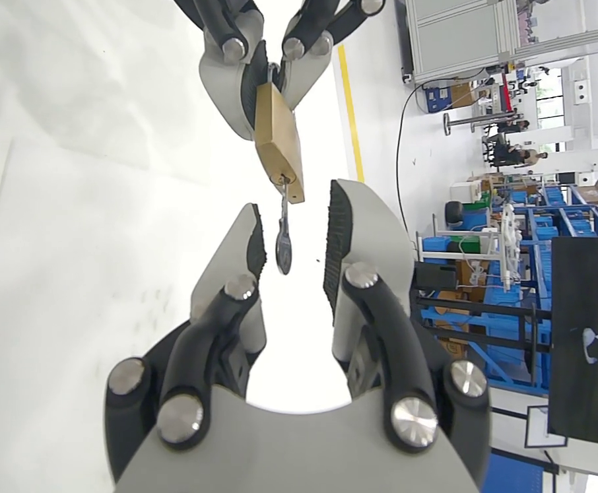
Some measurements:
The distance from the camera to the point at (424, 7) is 2.44 m.
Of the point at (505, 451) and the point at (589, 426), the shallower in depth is the point at (589, 426).
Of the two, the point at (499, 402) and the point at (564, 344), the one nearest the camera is the point at (564, 344).
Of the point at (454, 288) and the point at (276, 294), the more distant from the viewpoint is the point at (454, 288).
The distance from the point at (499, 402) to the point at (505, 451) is 0.58 m.
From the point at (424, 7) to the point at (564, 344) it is 2.74 m.
